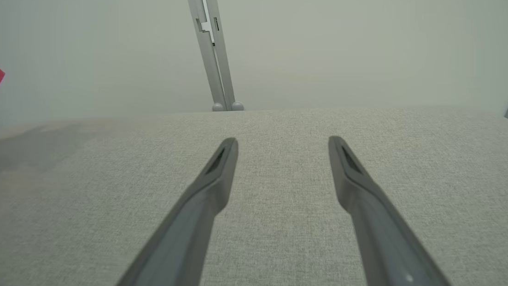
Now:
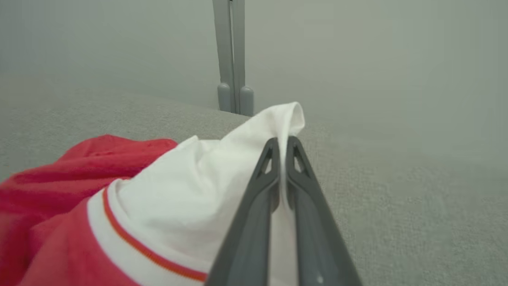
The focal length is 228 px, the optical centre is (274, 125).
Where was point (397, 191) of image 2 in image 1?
[361, 122]
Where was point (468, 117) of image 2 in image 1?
[422, 86]
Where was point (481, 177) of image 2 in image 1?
[424, 107]
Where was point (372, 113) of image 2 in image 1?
[345, 100]
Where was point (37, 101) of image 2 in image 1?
[76, 128]
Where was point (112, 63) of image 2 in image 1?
[116, 108]
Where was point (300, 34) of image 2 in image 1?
[271, 49]
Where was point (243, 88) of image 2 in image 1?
[234, 104]
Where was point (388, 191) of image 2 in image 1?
[355, 123]
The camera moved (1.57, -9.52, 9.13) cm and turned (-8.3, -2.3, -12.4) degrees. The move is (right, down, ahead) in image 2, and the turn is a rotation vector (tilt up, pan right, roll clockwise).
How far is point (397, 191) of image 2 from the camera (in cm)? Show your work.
Same point in image 1: (361, 122)
Lens distortion: small
With the camera's turn undone = (361, 122) rotated by (8.3, 2.3, 12.4) degrees = (374, 109)
Shift in y = 109 - 191 = -82 px
Pixels from centre = 109 - 125 = -16 px
Depth = (focal length · move down - pixels from centre · move ahead) / shift = (228 · (-9.52) - (-16) · 9.13) / (-82) = (-2170.56 - (-146.08)) / (-82) = -2024.48 / (-82) = 24.7 cm
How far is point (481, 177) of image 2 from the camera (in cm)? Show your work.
Same point in image 1: (424, 107)
Lens distortion: too large to triangulate
Depth ≈ 28.4 cm
